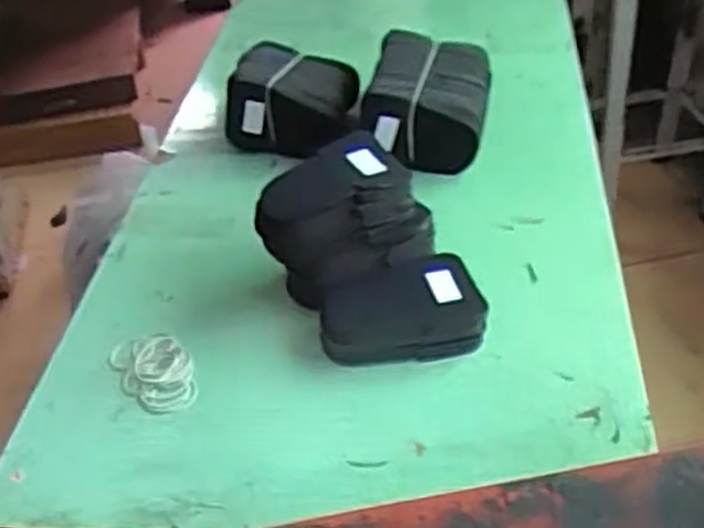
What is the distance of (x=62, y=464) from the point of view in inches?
27.76

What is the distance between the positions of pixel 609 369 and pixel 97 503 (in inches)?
16.74

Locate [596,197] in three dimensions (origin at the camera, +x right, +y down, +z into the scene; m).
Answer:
(0.258, -0.071, 0.922)

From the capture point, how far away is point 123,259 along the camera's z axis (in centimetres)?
90.4

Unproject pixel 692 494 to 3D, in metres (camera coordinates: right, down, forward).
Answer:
(0.213, 0.144, 0.548)

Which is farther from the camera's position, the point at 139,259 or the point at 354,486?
the point at 139,259

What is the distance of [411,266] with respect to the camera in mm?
802

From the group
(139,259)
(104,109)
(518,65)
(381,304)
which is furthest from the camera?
(104,109)

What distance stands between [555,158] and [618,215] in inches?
46.09

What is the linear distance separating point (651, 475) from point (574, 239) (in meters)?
0.362

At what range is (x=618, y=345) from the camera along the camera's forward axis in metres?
0.751

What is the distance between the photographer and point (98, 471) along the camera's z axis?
2.284 feet

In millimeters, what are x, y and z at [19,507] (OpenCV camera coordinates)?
(-255, 187, 675)

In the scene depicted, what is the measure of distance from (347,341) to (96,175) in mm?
1418

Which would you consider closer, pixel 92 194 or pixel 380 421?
pixel 380 421

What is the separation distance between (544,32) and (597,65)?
0.825 metres

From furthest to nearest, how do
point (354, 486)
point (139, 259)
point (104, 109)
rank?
point (104, 109) → point (139, 259) → point (354, 486)

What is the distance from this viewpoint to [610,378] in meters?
0.724

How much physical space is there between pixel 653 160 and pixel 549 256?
1183mm

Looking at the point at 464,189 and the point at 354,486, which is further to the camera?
the point at 464,189

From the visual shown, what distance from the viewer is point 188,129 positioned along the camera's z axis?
1087mm

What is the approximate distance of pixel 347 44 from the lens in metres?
1.263

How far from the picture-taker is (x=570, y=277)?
0.837 m
